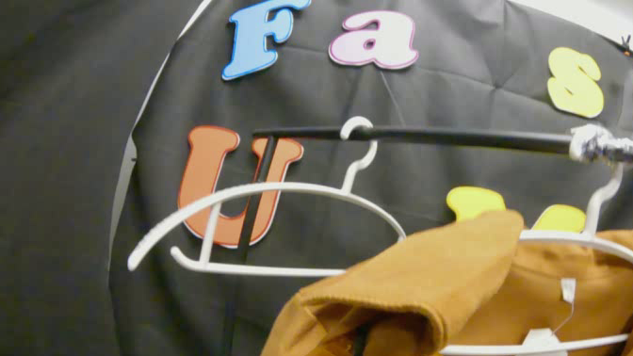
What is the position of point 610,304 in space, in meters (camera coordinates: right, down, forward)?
(0.206, 0.103, 0.118)

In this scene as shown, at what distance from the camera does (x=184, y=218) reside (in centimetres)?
19.3

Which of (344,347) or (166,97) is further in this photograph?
(166,97)

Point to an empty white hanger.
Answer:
(273, 188)

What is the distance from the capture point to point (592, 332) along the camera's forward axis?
11.9cm

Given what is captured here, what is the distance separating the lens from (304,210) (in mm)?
613

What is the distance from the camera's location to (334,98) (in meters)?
0.658

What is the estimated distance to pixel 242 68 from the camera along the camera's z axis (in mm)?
714

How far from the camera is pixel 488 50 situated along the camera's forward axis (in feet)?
1.952

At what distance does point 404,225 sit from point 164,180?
0.584 m

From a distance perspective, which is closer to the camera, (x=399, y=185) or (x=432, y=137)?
(x=432, y=137)

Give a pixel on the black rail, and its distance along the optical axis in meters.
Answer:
(489, 141), 0.196 meters

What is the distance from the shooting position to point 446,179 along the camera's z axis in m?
0.556

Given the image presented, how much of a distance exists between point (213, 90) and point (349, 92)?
35.3 centimetres

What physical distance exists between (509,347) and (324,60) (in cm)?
71.1

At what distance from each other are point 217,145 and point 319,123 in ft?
0.812

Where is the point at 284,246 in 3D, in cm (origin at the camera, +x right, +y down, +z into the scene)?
(-7.1, 15.9, 61.1)

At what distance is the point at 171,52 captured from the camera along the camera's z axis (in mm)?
724

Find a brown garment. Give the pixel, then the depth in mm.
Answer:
(583, 301), 127 mm
